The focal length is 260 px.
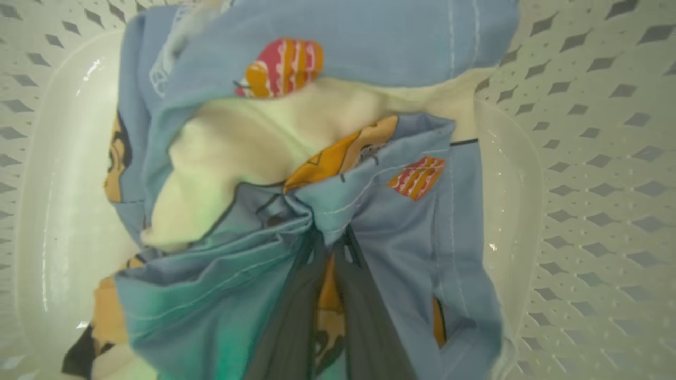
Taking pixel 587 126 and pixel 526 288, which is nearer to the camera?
pixel 587 126

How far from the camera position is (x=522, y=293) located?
11.6 cm

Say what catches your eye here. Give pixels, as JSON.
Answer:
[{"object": "clothes", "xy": [369, 211]}]

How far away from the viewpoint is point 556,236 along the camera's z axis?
102mm

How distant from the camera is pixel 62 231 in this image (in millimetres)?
122

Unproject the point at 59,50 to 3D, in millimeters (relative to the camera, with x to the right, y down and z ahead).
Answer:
(-116, -55, 98)

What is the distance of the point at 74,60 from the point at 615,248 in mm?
222

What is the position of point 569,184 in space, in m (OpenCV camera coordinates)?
(0.088, 0.001, 0.095)

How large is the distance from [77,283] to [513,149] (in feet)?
0.723

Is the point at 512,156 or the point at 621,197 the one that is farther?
the point at 512,156

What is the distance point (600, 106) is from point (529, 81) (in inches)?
0.88

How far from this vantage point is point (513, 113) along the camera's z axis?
0.340 feet

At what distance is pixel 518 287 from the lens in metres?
0.115

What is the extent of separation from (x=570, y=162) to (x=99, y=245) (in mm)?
213

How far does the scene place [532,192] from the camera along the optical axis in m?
0.110

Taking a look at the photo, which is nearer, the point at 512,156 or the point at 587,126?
the point at 587,126

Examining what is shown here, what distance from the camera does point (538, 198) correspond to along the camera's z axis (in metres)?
0.107

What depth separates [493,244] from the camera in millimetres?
119
